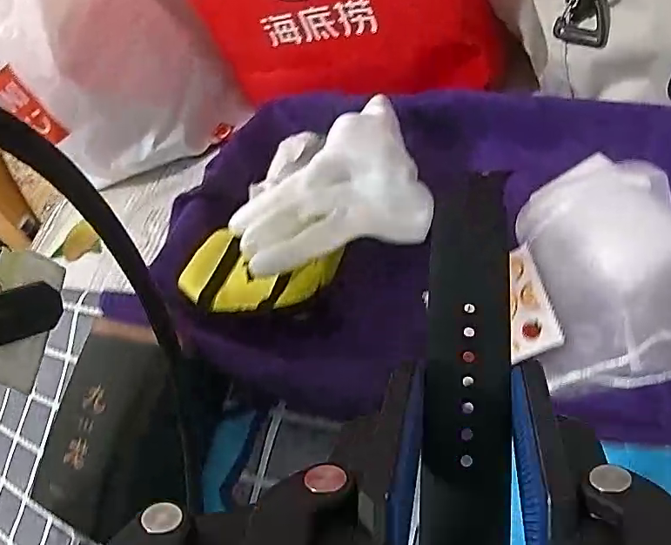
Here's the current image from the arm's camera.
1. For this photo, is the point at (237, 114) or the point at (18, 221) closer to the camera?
point at (237, 114)
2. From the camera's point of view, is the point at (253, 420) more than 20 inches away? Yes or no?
no
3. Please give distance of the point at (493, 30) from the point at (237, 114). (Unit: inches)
9.9
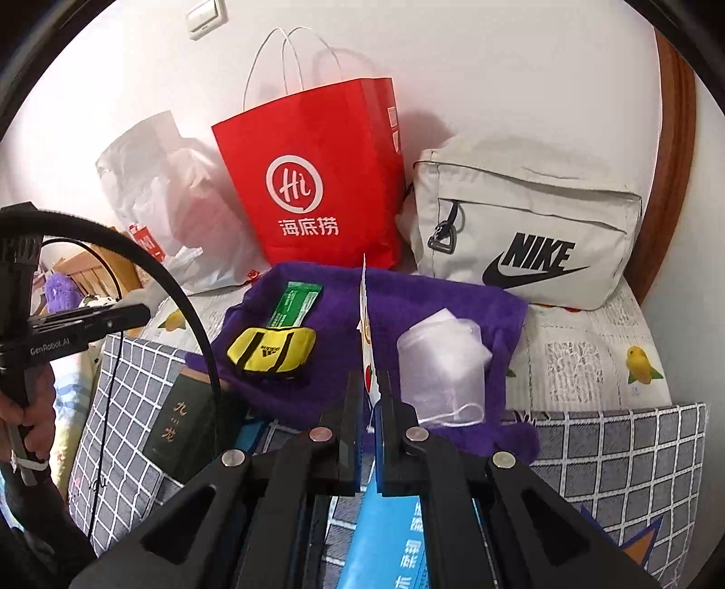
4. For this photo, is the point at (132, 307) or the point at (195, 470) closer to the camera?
point at (132, 307)
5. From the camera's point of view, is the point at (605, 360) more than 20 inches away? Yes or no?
no
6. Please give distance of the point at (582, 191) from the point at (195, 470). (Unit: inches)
20.6
